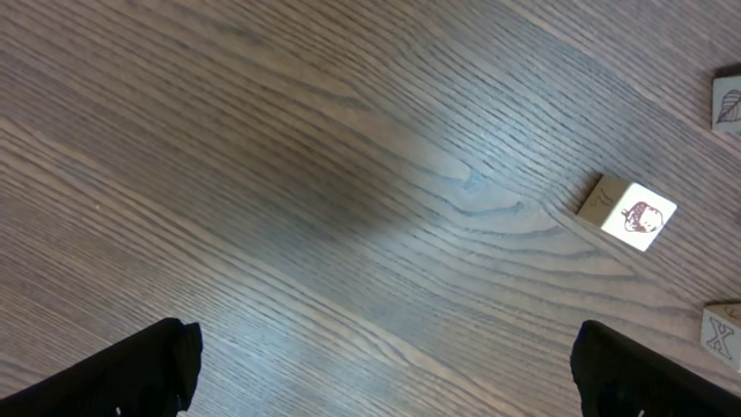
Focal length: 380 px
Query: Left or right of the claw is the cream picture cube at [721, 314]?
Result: Confirmed: right.
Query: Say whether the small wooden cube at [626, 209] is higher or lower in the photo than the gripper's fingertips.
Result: In the photo, the small wooden cube at [626, 209] appears higher than the gripper's fingertips.
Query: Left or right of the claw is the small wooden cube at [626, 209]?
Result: Confirmed: right.
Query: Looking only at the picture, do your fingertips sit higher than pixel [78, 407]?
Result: Yes.
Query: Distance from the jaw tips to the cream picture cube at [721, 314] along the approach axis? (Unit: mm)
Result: Approximately 115 mm.
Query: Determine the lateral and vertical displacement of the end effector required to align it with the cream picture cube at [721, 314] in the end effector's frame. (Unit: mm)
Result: Move the gripper 225 mm right and 94 mm down.
